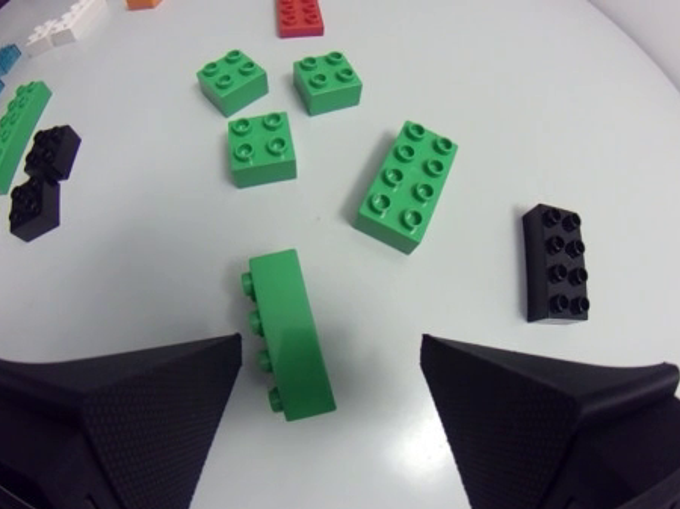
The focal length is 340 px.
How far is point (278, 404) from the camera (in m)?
0.12
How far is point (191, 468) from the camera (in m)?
0.07
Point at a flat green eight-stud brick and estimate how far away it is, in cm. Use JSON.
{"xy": [405, 186], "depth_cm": 15.8}
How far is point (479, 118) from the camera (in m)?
0.20
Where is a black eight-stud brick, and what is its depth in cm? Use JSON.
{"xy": [559, 263], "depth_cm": 15.0}
